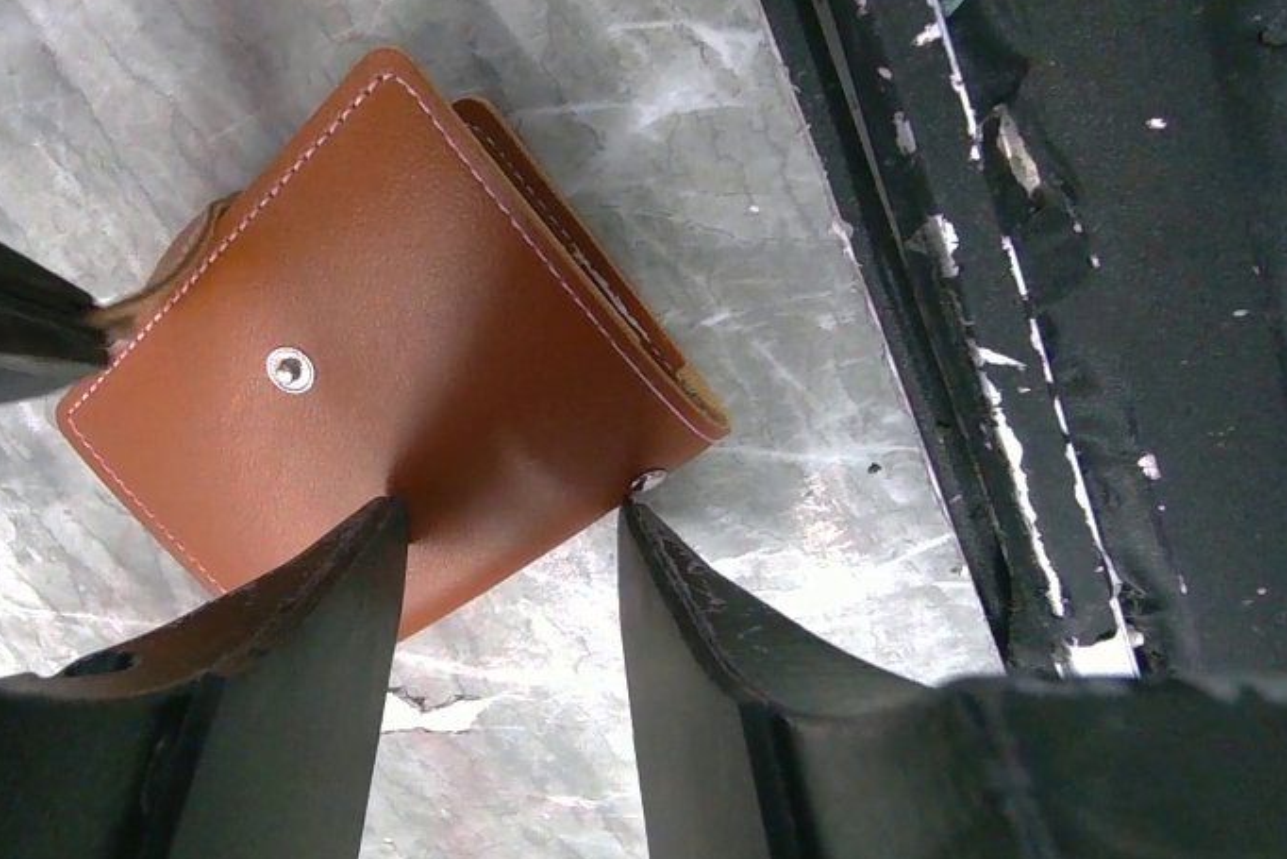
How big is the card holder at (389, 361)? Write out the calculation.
True size ≈ 7.9 cm
Opposite edges: (228, 205), (511, 573)
Size in the image = √((511 - 228)² + (573 - 205)²) = 464 px
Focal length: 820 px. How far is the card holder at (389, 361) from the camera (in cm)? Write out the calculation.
Distance from the camera = focal length · true size / size in the image = 820 · 7.9 / 464 = 14.0 cm
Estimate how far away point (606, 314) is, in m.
0.125
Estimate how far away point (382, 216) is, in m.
0.123
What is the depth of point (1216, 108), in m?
0.111
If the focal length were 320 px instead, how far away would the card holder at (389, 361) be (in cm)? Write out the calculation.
Distance from the camera = focal length · true size / size in the image = 320 · 7.9 / 464 = 5.4 cm
